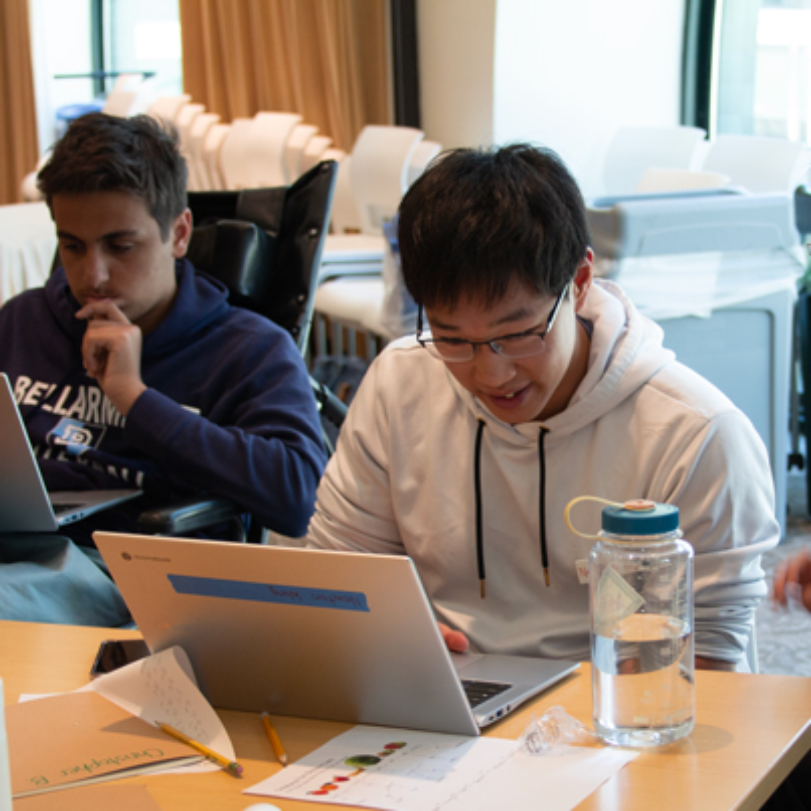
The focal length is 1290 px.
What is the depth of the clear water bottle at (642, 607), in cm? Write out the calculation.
Edge pixels: (641, 500), (644, 746)
Real size across the line of sight ≈ 21.1 cm
Size in the image = √((644 - 641)² + (746 - 500)²) = 246 px
Distance from the camera = focal length × real size / size in the image = 1290 × 21.1 / 246 = 110.6 cm
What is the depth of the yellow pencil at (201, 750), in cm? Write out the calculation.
Edge pixels: (158, 723), (242, 776)
Real size across the line of sight ≈ 8.4 cm
Size in the image = √((242 - 158)² + (776 - 723)²) = 99 px
Distance from the camera = focal length × real size / size in the image = 1290 × 8.4 / 99 = 109.5 cm
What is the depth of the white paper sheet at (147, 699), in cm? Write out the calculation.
Edge pixels: (142, 658), (202, 773)
Real size across the line of sight ≈ 11.7 cm
Size in the image = √((202 - 142)² + (773 - 658)²) = 130 px
Distance from the camera = focal length × real size / size in the image = 1290 × 11.7 / 130 = 116.1 cm
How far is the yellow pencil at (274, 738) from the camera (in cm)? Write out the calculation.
Edge pixels: (262, 712), (285, 765)
Real size across the line of sight ≈ 5.0 cm
Size in the image = √((285 - 262)² + (765 - 712)²) = 58 px
Distance from the camera = focal length × real size / size in the image = 1290 × 5.0 / 58 = 111.2 cm
